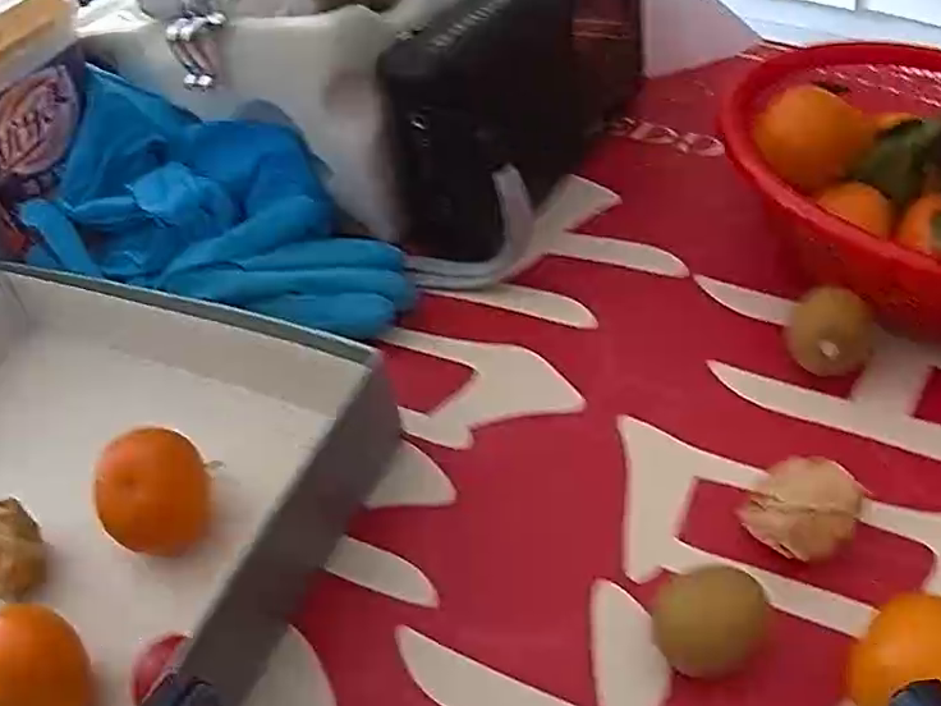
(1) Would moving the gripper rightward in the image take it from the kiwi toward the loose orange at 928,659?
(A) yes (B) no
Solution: A
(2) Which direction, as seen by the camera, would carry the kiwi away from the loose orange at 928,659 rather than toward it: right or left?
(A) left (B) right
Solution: A
